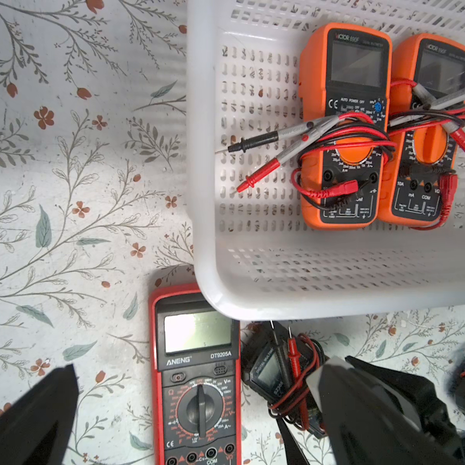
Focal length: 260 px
<question>What's the left-right, up-down, front-back correction to get the jaws on the red multimeter seen at (195, 383)?</question>
<answer>right: 0.1 cm / down: 13.9 cm / forward: 9.5 cm</answer>
